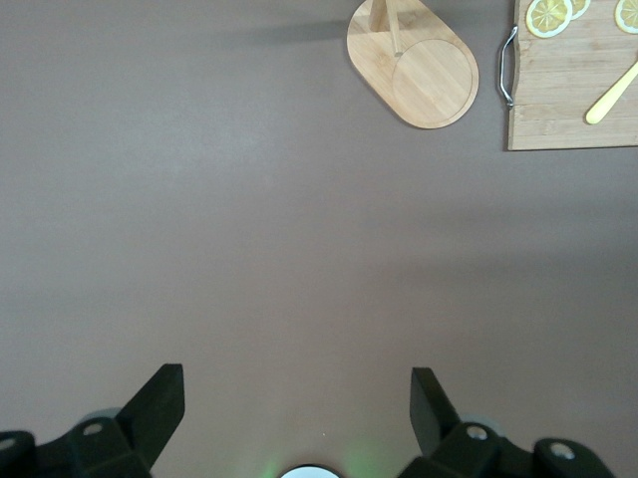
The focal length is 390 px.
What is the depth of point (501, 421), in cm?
67.9
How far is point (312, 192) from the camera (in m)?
0.615
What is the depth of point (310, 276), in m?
0.640
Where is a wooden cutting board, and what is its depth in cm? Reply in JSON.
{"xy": [565, 70], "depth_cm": 55.6}
